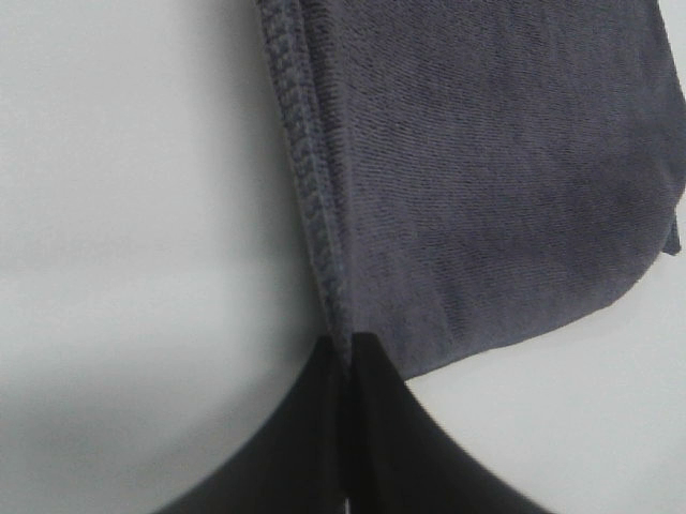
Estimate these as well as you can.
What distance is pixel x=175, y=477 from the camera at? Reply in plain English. Pixel x=175, y=477 lies at roughly 0.126 metres from the camera.
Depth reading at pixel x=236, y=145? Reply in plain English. The camera sees pixel x=236, y=145 at a depth of 0.142 metres.
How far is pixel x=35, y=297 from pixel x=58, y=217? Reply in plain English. The distance separating pixel x=35, y=297 and pixel x=58, y=217 is roughly 0.017 metres.
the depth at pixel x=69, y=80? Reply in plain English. In this image, the depth of pixel x=69, y=80 is roughly 0.121 metres.
